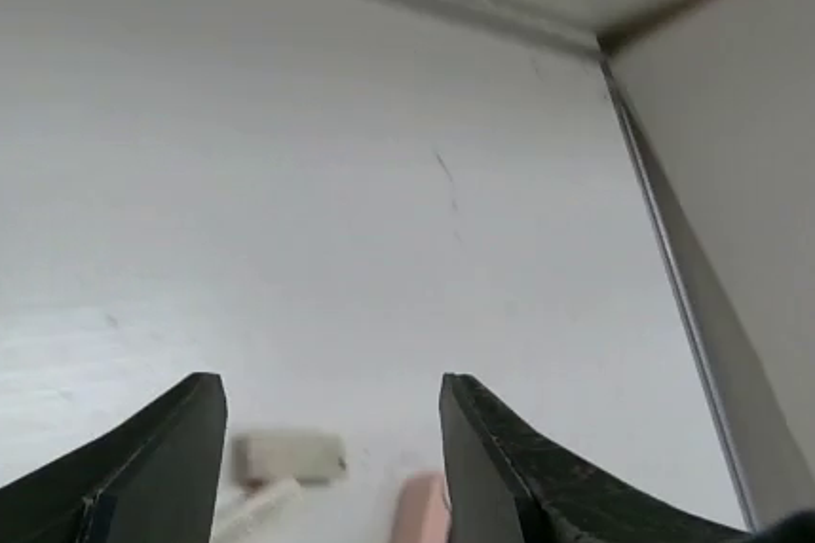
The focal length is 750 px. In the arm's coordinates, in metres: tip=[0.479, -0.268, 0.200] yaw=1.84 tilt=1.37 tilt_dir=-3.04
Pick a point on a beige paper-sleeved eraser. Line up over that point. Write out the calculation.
Beige paper-sleeved eraser: pixel (308, 456)
Going straight down, the gripper lands at: (44, 505)
Gap right in the picture ≈ 0.111 m
Gap up in the picture ≈ 0.032 m
Picture right, in the arm's axes = (cos(yaw), sin(yaw)) = (cos(1.84), sin(1.84)) = (-0.266, 0.964)
Picture up, in the arm's axes = (-sin(yaw), cos(yaw)) = (-0.964, -0.266)
Move = gap right × picture right + gap up × picture up = 0.111 × (-0.266, 0.964) + 0.032 × (-0.964, -0.266) = (-0.060, 0.098) m
Goal = tip + move = (0.479, -0.268) + (-0.060, 0.098) = (0.419, -0.170) m
Length of the move = √((-0.060)² + 0.098²) = 0.115 m
Lined up to begin with (within 0.02 m)? 0.115 ≥ 0.02, so no
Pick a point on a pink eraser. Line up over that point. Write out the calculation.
Pink eraser: pixel (422, 513)
Going straight down, the gripper lands at: (44, 505)
Gap right in the picture ≈ 0.175 m
Gap up in the picture ≈ 0.010 m
Picture right, in the arm's axes = (cos(yaw), sin(yaw)) = (cos(1.84), sin(1.84)) = (-0.266, 0.964)
Picture up, in the arm's axes = (-sin(yaw), cos(yaw)) = (-0.964, -0.266)
Move = gap right × picture right + gap up × picture up = 0.175 × (-0.266, 0.964) + 0.010 × (-0.964, -0.266) = (-0.056, 0.166) m
Goal = tip + move = (0.479, -0.268) + (-0.056, 0.166) = (0.423, -0.102) m
Length of the move = √((-0.056)² + 0.166²) = 0.175 m
Lined up to begin with (within 0.02 m)? 0.175 ≥ 0.02, so no
